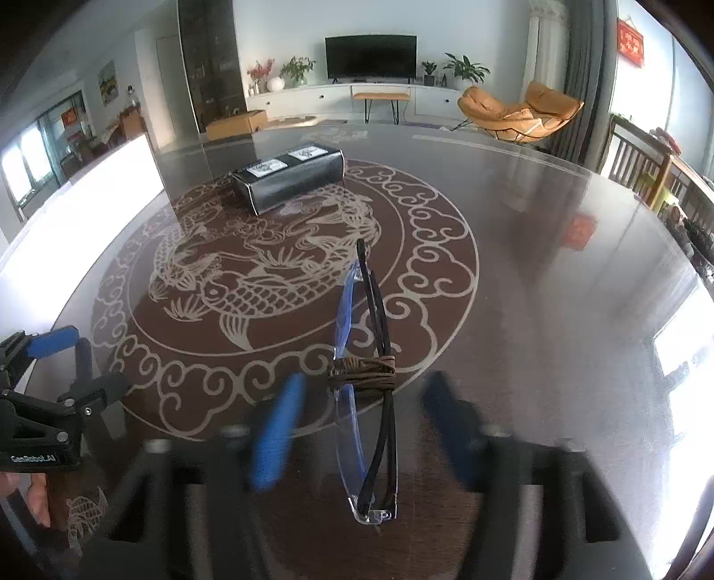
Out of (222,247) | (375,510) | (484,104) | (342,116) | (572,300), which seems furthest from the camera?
(342,116)

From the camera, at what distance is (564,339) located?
149 millimetres

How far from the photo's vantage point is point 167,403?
0.129 m

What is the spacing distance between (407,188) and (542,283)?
0.167 metres

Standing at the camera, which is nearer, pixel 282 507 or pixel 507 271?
pixel 282 507

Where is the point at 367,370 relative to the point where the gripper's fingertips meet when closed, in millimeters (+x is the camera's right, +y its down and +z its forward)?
(2, -5, 4)

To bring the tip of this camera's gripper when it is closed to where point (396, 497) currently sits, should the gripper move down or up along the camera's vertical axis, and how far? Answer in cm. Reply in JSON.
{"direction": "down", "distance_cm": 4.9}

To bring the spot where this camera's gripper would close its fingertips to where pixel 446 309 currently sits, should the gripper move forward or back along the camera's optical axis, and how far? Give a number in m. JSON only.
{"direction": "forward", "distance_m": 0.039}

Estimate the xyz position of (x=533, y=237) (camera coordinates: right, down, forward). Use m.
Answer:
(0.163, -0.066, 0.218)

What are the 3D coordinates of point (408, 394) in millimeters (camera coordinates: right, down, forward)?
(24, 45, 134)

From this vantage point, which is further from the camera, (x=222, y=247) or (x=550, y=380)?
(x=222, y=247)

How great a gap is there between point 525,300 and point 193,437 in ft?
0.747

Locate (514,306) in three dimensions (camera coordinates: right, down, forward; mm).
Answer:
(105, -1, 168)

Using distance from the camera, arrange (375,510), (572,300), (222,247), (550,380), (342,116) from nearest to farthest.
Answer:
(375,510), (550,380), (572,300), (222,247), (342,116)

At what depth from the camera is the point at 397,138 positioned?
39.6 centimetres

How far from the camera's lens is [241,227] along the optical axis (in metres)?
0.236

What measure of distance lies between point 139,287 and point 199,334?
11.0 centimetres

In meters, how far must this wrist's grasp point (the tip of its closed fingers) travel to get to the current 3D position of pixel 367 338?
0.033

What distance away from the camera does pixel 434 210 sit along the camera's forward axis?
9.54 inches

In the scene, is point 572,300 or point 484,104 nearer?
point 572,300

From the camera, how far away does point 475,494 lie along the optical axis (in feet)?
0.324

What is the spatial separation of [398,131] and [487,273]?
1.262 feet

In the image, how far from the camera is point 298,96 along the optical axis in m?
2.180

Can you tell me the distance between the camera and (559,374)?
134 mm

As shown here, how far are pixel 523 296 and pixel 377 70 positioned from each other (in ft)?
9.823

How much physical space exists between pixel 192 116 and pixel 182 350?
4.104 metres

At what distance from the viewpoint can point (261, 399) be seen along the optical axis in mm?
134
